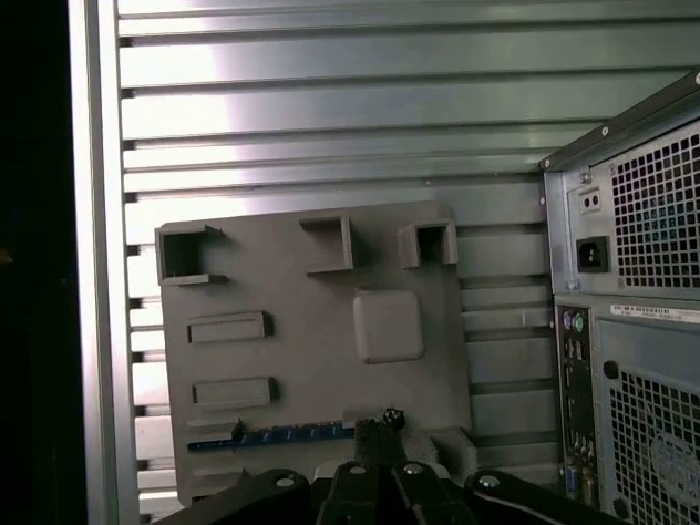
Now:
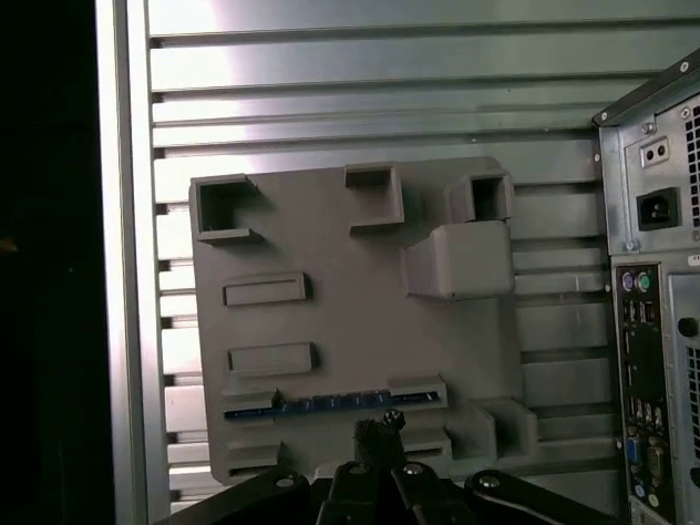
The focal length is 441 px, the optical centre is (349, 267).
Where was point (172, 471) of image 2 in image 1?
[142, 496]
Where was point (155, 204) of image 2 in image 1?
[126, 245]
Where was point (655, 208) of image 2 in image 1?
[590, 253]
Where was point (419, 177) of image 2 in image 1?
[372, 221]
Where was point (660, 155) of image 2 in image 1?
[594, 204]
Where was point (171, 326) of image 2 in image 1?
[142, 359]
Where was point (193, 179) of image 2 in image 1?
[156, 230]
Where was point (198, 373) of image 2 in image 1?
[167, 405]
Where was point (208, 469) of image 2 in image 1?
[176, 494]
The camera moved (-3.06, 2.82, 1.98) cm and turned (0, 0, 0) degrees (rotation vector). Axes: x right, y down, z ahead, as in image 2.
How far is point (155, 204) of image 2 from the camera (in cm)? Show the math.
Match in image 1: (126, 245)
Lens distortion: small
With the camera's turn undone = (126, 245) rotated by (0, 0, 0) degrees = (126, 245)
Parallax in y = 245 - 204 = 41 px
Pixels from centre = 245 - 267 = -22 px
Depth = (focal length * move down - pixels from centre * move ahead) / parallax = (441 * 2.82 - (-22) * 1.98) / 41 = (1243.62 - (-43.56)) / 41 = 1287.18 / 41 = 31.4 cm
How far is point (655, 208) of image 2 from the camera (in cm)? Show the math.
Match in image 1: (590, 253)
Lens distortion: small
With the camera's turn undone = (590, 253) rotated by (0, 0, 0) degrees = (590, 253)
Parallax in x = 590 - 655 = -65 px
Pixels from centre = 590 - 349 = 241 px
Depth = (focal length * move right - pixels from centre * move ahead) / parallax = (441 * (-3.06) - 241 * 1.98) / (-65) = (-1349.46 - 477.18) / (-65) = -1826.64 / (-65) = 28.1 cm
